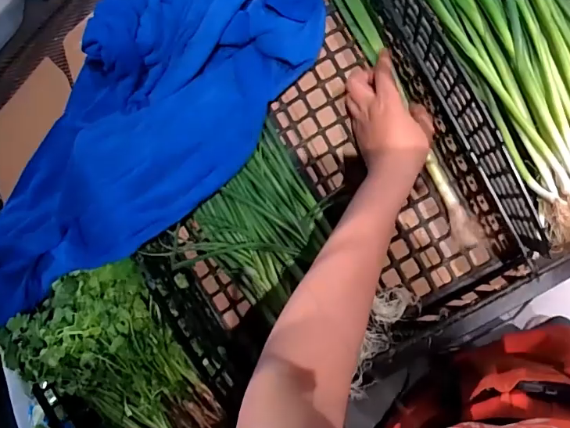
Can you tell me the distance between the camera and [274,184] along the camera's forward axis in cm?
53.0

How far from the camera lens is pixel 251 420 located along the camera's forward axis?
32.5 centimetres

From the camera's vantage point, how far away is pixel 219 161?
0.512 m

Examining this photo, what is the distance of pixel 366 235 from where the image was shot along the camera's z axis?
0.404m

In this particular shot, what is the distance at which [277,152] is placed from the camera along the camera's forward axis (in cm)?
54.1
